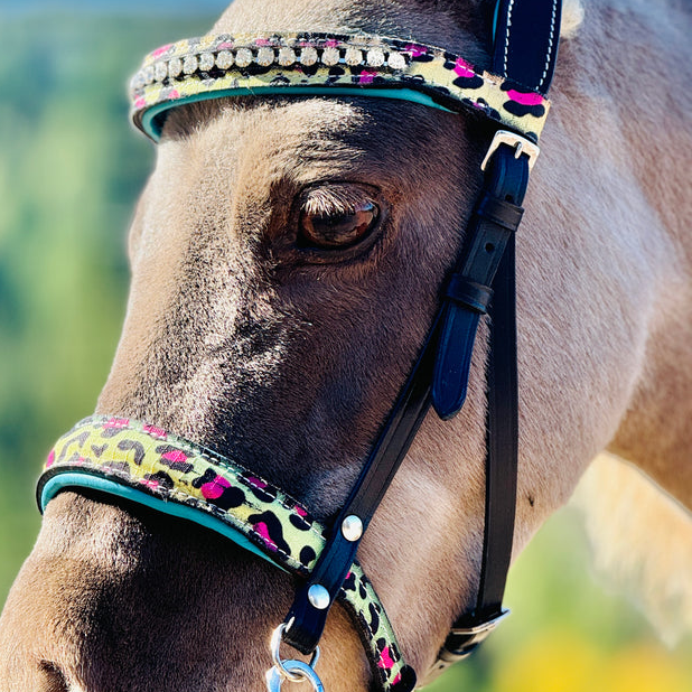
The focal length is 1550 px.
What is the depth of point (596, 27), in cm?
101.3
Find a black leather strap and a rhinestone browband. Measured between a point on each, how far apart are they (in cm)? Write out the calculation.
Black leather strap: at (497, 428), depth ~ 90.6 cm
Rhinestone browband: at (328, 77), depth ~ 87.4 cm
Offset in the image plane ~ 22.0 cm
Depth offset = 90.6 - 87.4 = 3.2 cm
Distance = sqrt(offset in the image plane**2 + depth offset**2) = sqrt(22.0**2 + 3.2**2) = 22.2 cm
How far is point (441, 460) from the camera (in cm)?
88.8
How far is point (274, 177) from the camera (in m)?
0.856
